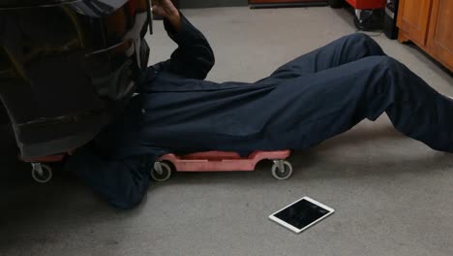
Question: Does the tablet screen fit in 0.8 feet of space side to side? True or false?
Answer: true

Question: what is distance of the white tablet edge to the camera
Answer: roughly 9.1 feet

